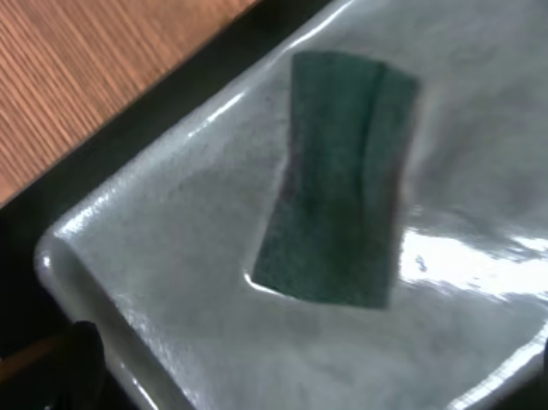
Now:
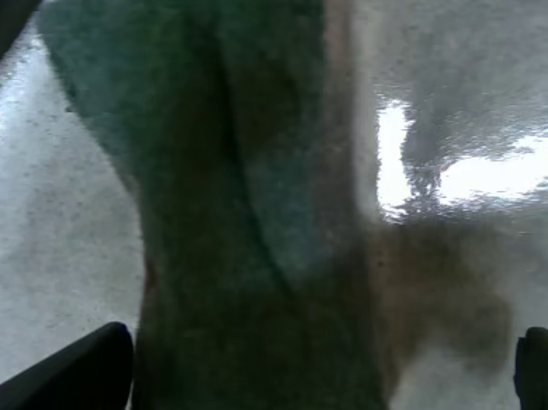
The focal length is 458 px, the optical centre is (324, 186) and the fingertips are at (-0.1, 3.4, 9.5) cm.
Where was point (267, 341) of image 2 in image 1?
[346, 228]
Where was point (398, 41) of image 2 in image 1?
[441, 110]
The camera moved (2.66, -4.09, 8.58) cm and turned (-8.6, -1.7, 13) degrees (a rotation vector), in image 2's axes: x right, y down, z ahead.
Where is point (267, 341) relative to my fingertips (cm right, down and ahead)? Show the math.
Same point in image 1: (346, 228)
Lens distortion: small
Corrected for the turn = (346, 228) rotated by (8.6, 1.7, -13) degrees = (361, 152)
Parallax in y = 152 - 341 = -189 px
Pixels from centre = 152 - 186 = -34 px
Depth = (focal length · move down - pixels from centre · move ahead) / parallax = (458 · (-4.09) - (-34) · 8.58) / (-189) = (-1873.22 - (-291.72)) / (-189) = -1581.5 / (-189) = 8.4 cm
Right of the camera = (x - centre x) · depth / focal length = (267 - 324) · 8.4 / 458 = -1.0 cm
Down from the camera = (y - centre y) · depth / focal length = (341 - 186) · 8.4 / 458 = 2.8 cm
From the fingertips = (right, down, depth) - fingertips = (-1.0, 2.8, 8.4) - (-0.1, 3.4, 9.5) = (-0.9, -0.6, -1.1) cm
If I closed now, would that point be between the fingertips? yes
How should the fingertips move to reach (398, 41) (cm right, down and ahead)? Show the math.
Same point in image 1: (441, 110)
Lens distortion: small
Corrected for the turn = (441, 110) rotated by (8.6, 1.7, -13) degrees = (432, 9)
Parallax in x = 432 - 398 = 34 px
Pixels from centre = 432 - 324 = 108 px
Depth = (focal length · move right - pixels from centre · move ahead) / parallax = (458 · 2.66 - 108 · 8.58) / 34 = (1218.28 - 926.64) / 34 = 291.64 / 34 = 8.6 cm
Right of the camera = (x - centre x) · depth / focal length = (398 - 324) · 8.6 / 458 = 1.4 cm
Down from the camera = (y - centre y) · depth / focal length = (41 - 186) · 8.6 / 458 = -2.7 cm
From the fingertips = (right, down, depth) - fingertips = (1.4, -2.7, 8.6) - (-0.1, 3.4, 9.5) = (1.5, -6.1, -0.9) cm
If I closed now, would that point be between the fingertips? no
